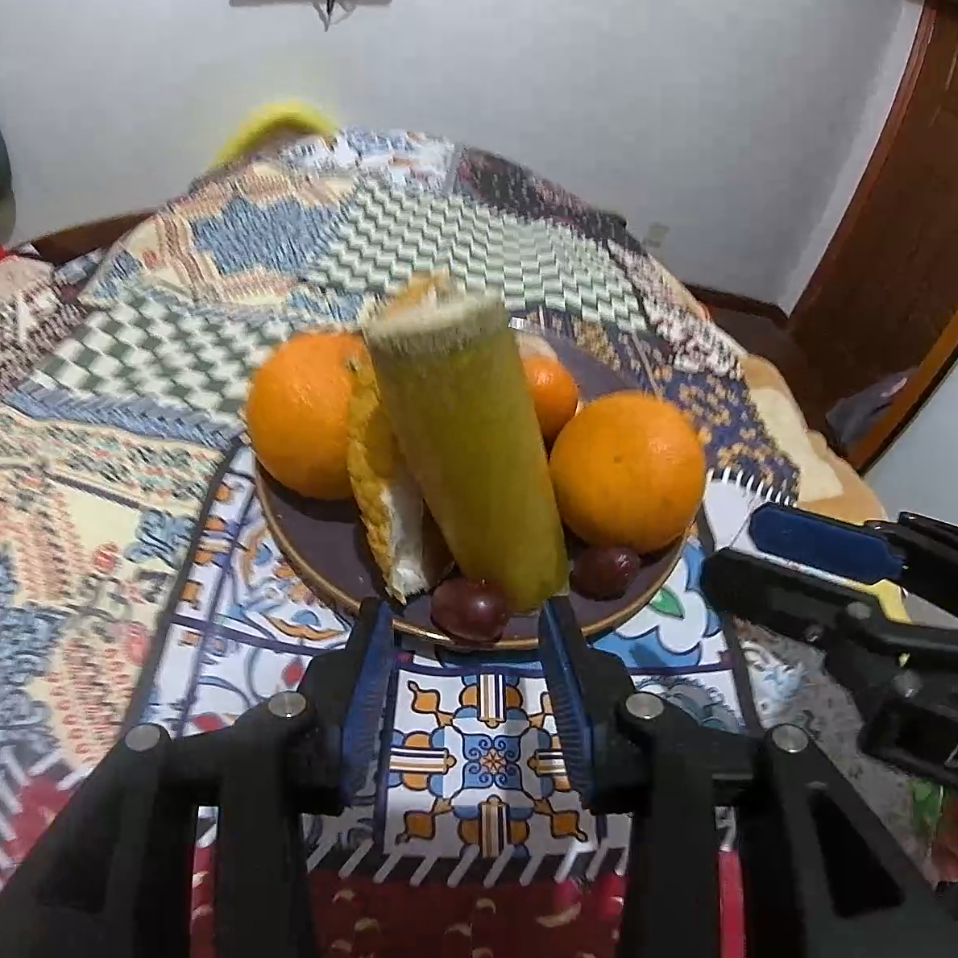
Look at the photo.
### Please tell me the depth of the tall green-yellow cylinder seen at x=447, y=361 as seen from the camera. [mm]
I'd estimate 108 mm.

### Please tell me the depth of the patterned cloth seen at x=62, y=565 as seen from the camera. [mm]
I'd estimate 143 mm.

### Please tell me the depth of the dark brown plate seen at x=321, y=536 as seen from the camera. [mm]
I'd estimate 177 mm.

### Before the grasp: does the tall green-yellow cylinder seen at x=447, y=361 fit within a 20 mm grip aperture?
no

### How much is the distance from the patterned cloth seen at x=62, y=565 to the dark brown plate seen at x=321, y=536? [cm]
I get 11.0 cm.

